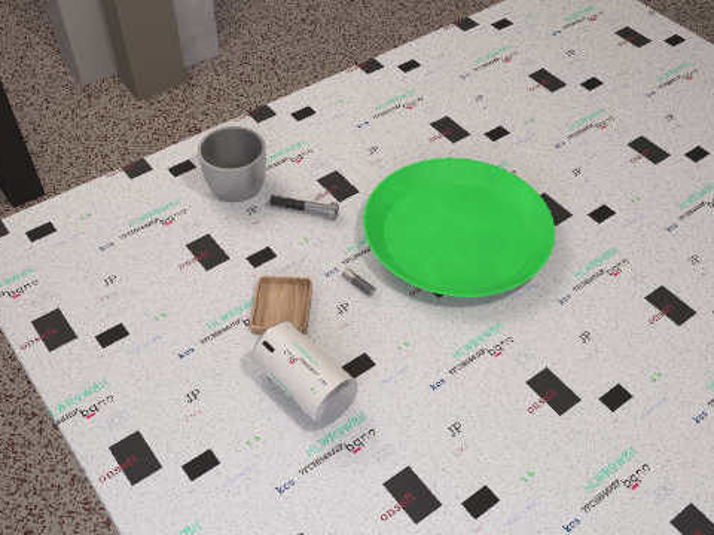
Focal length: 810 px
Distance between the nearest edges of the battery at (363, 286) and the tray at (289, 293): 4.3 centimeters
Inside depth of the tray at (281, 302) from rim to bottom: 1.2 centimeters
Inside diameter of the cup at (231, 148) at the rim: 8.8 centimeters
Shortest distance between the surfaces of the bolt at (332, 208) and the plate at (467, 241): 4.1 centimeters
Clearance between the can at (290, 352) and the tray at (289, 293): 1.3 centimeters
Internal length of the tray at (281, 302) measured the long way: 8.2 centimeters
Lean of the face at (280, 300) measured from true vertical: 90°
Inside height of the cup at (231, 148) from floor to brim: 6.3 centimeters
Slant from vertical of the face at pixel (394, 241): 89°
